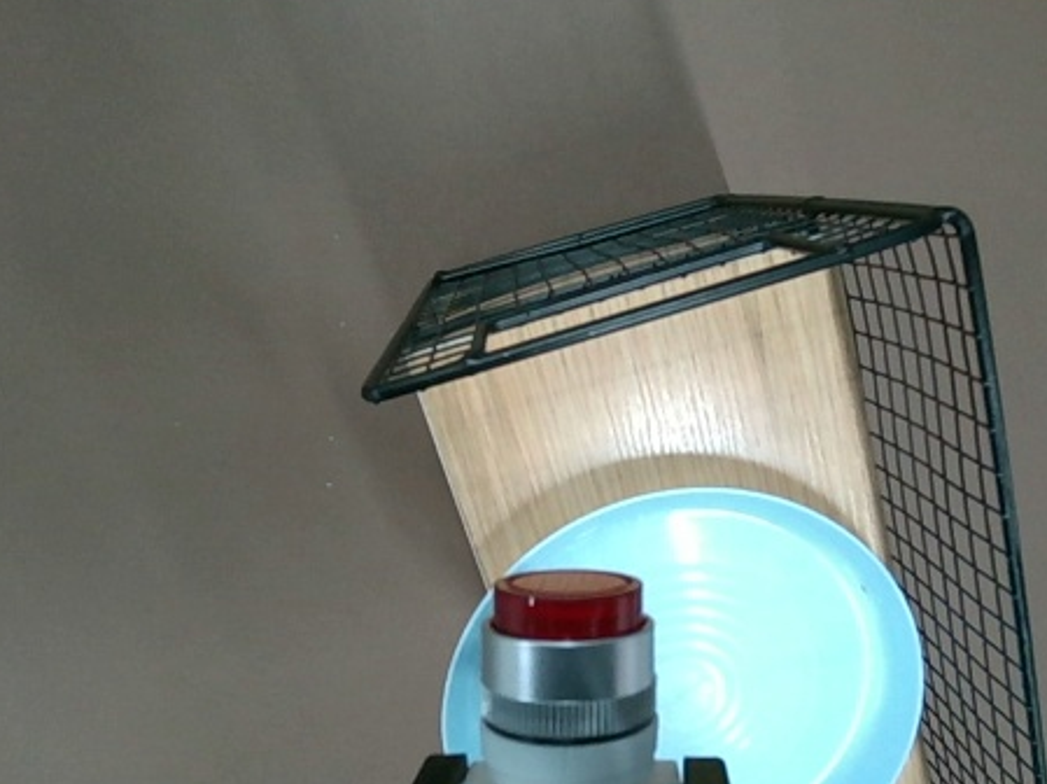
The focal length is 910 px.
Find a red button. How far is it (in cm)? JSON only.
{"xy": [553, 603], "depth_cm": 13.9}
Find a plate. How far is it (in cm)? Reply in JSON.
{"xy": [786, 638], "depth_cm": 35.6}
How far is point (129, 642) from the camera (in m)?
0.491
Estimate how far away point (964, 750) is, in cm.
42.1
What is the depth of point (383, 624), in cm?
50.7
